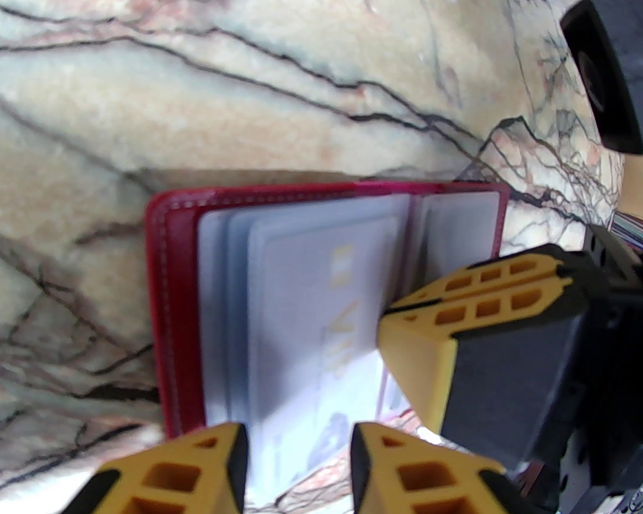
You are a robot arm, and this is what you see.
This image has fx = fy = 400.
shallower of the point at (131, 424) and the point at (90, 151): point at (90, 151)
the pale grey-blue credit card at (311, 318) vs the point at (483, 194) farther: point at (483, 194)
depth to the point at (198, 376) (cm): 9.2
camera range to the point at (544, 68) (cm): 18.6
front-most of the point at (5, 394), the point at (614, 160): point at (5, 394)
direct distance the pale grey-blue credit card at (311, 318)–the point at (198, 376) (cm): 3.3
